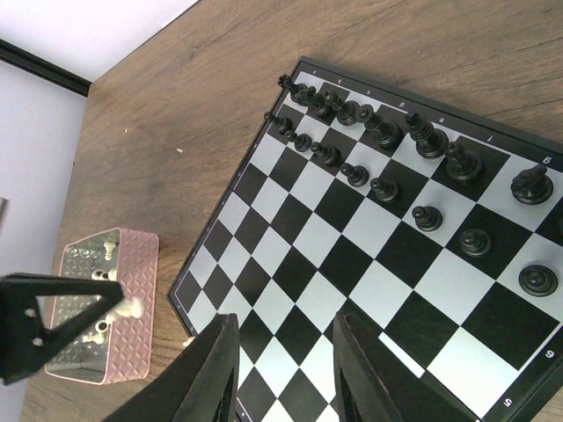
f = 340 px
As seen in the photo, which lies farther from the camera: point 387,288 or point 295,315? Point 295,315 is deeper.
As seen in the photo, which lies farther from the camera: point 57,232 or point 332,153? Point 57,232 is deeper.
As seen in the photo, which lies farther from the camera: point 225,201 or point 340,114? Point 225,201 is deeper.
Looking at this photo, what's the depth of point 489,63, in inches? It's about 8.8 in away.
